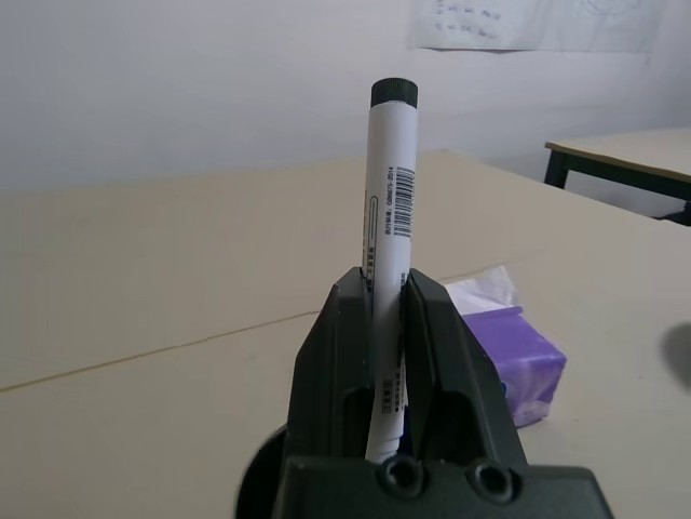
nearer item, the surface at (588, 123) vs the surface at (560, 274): surface at (560, 274)
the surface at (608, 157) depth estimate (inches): 38
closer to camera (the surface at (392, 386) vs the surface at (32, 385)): surface at (392, 386)
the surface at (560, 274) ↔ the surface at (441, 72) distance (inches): 29
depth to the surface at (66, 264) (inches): 19
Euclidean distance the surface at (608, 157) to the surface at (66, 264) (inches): 42
